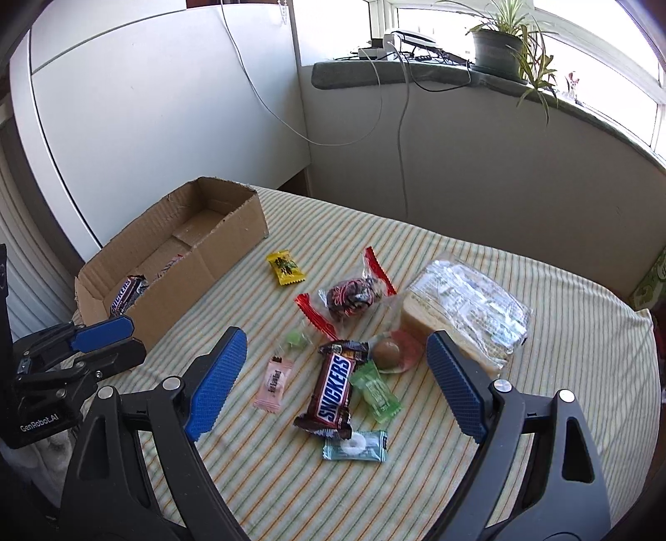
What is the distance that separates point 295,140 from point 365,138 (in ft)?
0.663

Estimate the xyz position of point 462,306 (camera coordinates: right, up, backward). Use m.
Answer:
(0.102, -0.034, -0.185)

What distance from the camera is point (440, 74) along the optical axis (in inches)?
15.94

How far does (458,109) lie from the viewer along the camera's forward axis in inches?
17.30

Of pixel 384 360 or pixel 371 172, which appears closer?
pixel 384 360

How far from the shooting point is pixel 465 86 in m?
0.395

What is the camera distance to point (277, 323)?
0.236 metres

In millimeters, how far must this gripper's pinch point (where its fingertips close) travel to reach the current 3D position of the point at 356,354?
79

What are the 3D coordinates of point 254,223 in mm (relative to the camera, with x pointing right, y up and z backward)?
(-96, 49, -298)

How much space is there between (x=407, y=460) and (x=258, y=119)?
668 millimetres

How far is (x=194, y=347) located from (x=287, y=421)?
0.389 feet

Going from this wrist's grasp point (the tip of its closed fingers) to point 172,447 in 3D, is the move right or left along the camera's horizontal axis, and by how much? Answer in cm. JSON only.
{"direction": "left", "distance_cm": 4.2}

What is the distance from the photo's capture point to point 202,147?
1.412ft

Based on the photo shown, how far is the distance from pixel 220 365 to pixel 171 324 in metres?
0.203

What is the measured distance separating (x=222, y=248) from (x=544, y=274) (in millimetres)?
376

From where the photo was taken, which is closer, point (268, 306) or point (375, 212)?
point (268, 306)

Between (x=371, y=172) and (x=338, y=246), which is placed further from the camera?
(x=371, y=172)

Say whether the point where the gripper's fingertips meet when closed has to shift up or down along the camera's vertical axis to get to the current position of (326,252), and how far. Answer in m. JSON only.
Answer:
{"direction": "up", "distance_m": 0.049}

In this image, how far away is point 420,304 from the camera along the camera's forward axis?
194mm

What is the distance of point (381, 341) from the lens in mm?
202

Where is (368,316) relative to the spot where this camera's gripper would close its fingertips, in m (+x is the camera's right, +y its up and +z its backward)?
(0.030, -0.013, -0.105)

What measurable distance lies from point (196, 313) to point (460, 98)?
24.12 inches

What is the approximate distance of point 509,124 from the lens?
0.395 m

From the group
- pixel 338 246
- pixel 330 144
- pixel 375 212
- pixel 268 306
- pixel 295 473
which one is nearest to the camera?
pixel 295 473

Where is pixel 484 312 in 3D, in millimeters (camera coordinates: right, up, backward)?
(122, -40, -181)

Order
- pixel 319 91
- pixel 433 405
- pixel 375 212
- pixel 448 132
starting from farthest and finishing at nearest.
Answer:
pixel 375 212
pixel 319 91
pixel 448 132
pixel 433 405

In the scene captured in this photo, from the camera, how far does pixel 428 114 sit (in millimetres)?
484
